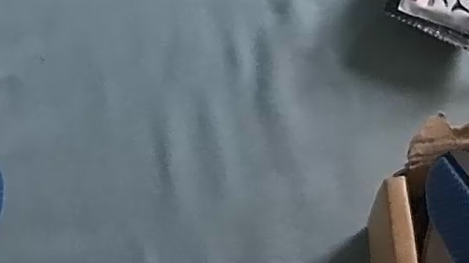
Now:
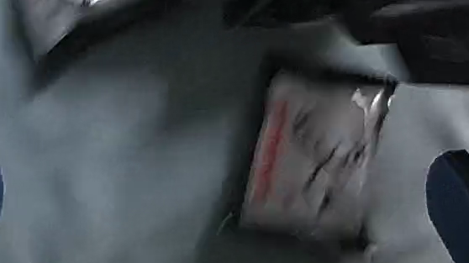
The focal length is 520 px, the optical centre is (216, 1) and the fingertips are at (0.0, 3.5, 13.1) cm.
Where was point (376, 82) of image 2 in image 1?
out of view
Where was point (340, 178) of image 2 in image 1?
out of view
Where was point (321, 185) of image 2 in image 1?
out of view
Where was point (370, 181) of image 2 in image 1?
out of view
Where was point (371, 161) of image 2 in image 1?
out of view
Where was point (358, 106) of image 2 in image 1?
out of view
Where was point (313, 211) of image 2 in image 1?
[447, 9]
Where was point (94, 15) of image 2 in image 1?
out of view
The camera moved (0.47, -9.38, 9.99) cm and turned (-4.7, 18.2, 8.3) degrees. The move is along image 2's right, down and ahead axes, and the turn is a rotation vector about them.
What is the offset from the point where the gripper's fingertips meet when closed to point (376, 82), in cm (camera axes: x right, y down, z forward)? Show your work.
In image 1: out of view, so can't triangulate
Depth: about 19.1 cm
Right of the camera: about 6.2 cm
Down from the camera: about 3.1 cm
From the fingertips = (right, down, depth) - fingertips = (6.2, 3.1, 19.1) - (0.0, 3.5, 13.1) = (6.2, -0.4, 6.0) cm
Between the fingers? no
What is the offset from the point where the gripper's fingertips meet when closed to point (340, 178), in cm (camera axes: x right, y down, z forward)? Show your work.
In image 1: out of view, so can't triangulate
Depth: about 17.2 cm
Right of the camera: about 4.4 cm
Down from the camera: about 6.3 cm
From the fingertips = (right, down, depth) - fingertips = (4.4, 6.3, 17.2) - (0.0, 3.5, 13.1) = (4.4, 2.8, 4.1) cm
Between the fingers? no
